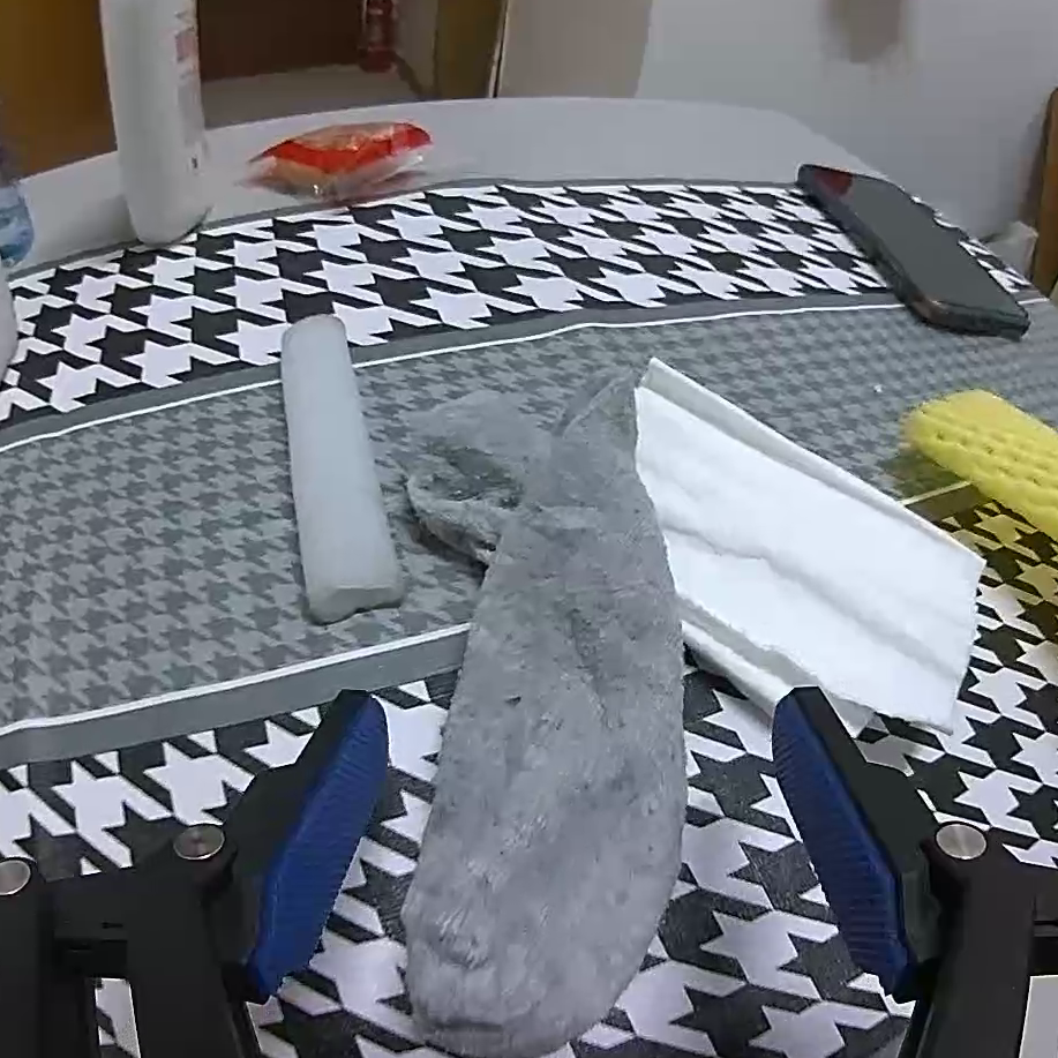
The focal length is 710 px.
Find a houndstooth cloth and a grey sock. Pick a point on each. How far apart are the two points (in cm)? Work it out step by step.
Houndstooth cloth: at (135, 796), depth ≈ 12.1 cm
Grey sock: at (562, 727), depth ≈ 12.8 cm
Offset in the image plane ≈ 9.4 cm
Depth offset = 12.8 − 12.1 = 0.7 cm
Distance = √(offset in the image plane² + depth offset²) = √(9.4² + 0.7²) = 9.4 cm
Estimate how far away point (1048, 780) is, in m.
0.150
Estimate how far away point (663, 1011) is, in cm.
11.0
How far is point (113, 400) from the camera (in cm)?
19.7
